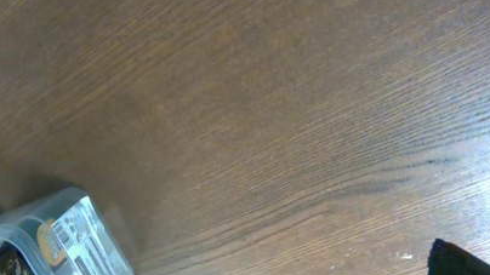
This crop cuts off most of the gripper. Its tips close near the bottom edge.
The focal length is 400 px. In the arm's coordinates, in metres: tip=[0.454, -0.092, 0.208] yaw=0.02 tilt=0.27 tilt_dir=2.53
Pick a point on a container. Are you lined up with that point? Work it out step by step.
Container: at (55, 229)
Spot straight below the gripper: (273, 99)
Offset right in the image ~ -0.151 m
Offset up in the image ~ -0.093 m
Image right, in the arm's axes = (cos(yaw), sin(yaw)) = (cos(0.02), sin(0.02)) = (1.000, 0.020)
Image up, in the arm's axes = (-sin(yaw), cos(yaw)) = (-0.020, 1.000)
Move = offset right * image right + offset up * image up = -0.151 * (1.000, 0.020) + (-0.093) * (-0.020, 1.000) = (-0.149, -0.096) m
Goal = tip + move = (0.454, -0.092) + (-0.149, -0.096) = (0.305, -0.188) m
Distance to move = sqrt((-0.149)**2 + (-0.096)**2) = 0.177 m
Lined up (within 0.02 m)? 0.177 >= 0.02, so no
